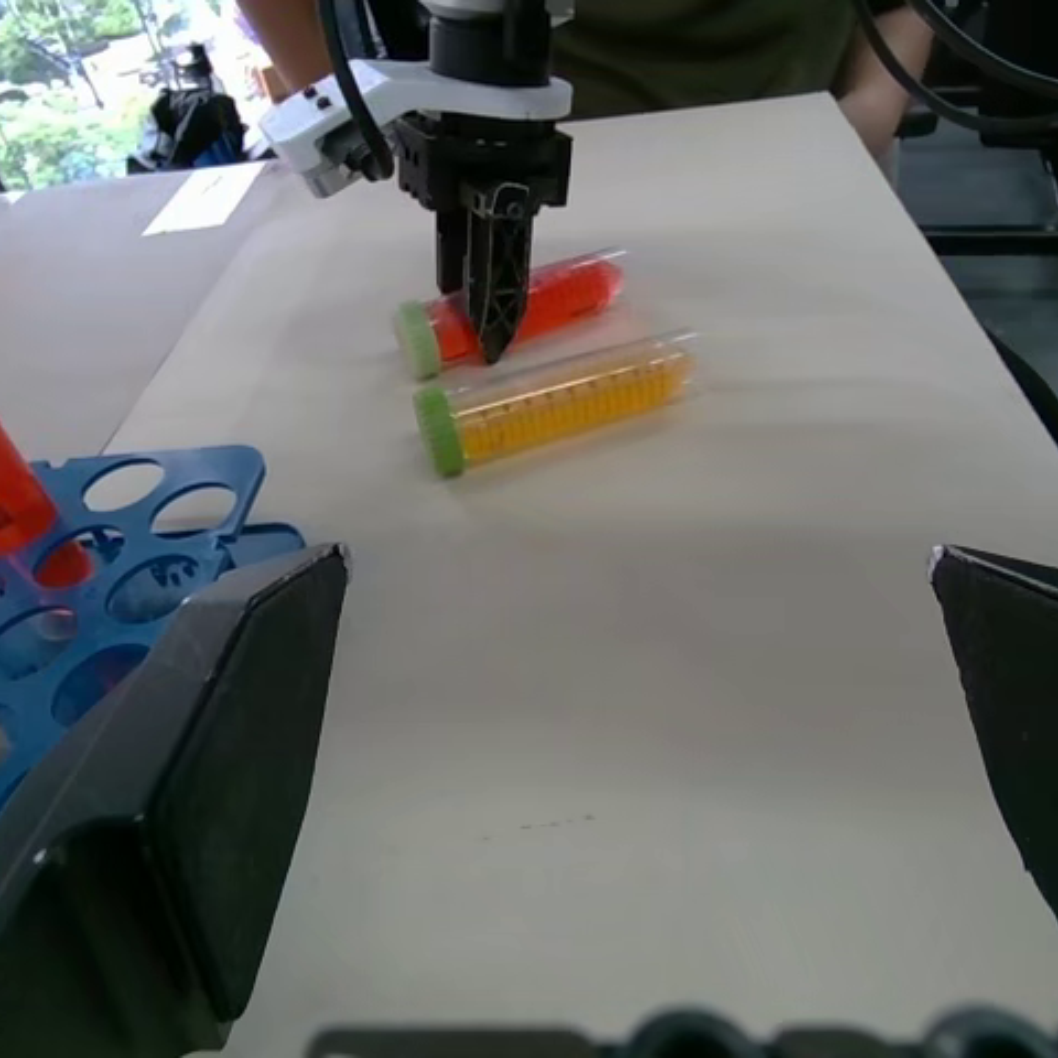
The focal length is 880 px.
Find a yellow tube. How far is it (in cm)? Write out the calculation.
Pixel: (538, 406)
Edge pixels: (423, 435), (688, 377)
Span in pixels = √((688 - 423)² + (435 - 377)²) = 271 px
Real span ≈ 11.7 cm
Depth = focal length × real span / span in pixels = 880 × 11.7 / 271 = 38.0 cm
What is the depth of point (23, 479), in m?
0.27
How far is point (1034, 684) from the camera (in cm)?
8.2
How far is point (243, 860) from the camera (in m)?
0.07
